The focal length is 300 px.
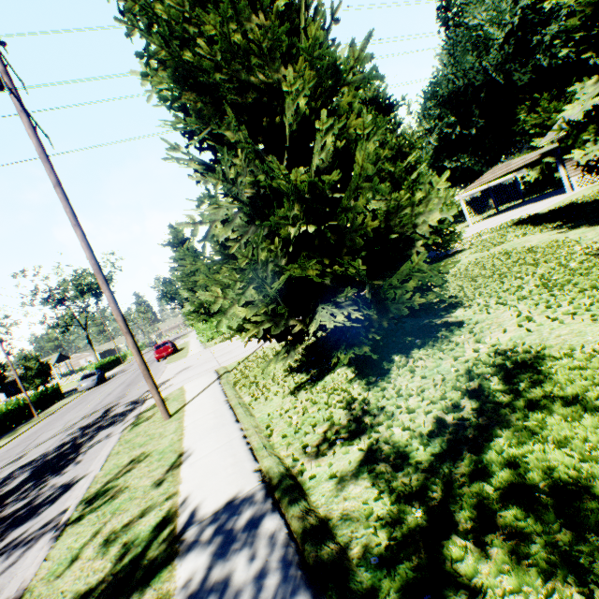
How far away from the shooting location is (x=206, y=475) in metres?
4.61

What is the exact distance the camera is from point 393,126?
14.9 m

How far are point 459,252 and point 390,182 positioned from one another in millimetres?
5609

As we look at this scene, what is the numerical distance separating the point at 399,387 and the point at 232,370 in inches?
320

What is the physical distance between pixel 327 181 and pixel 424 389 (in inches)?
143

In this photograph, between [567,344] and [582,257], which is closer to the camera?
[567,344]

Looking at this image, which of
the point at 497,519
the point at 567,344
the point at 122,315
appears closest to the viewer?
the point at 497,519

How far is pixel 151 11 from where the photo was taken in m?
4.74

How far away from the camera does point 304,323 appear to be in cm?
534

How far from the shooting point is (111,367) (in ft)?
179

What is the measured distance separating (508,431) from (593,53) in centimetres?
1173

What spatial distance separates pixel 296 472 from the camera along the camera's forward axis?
3.96 meters

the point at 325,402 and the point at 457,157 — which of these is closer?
the point at 325,402

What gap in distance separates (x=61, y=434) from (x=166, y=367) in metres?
8.72

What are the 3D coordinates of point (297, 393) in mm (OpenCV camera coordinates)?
(-52, 2078, 6617)

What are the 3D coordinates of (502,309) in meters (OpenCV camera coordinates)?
(4.37, 0.21, 6.46)

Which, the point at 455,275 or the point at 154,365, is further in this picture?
the point at 154,365

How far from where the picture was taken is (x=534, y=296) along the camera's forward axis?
6.42 metres

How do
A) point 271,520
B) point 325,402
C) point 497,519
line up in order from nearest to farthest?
point 497,519
point 271,520
point 325,402

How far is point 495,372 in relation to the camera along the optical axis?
4184mm

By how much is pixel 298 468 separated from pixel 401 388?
2.05m

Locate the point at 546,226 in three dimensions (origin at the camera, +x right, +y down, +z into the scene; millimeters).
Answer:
(11161, -3283, 13555)

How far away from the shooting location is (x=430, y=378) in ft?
16.0
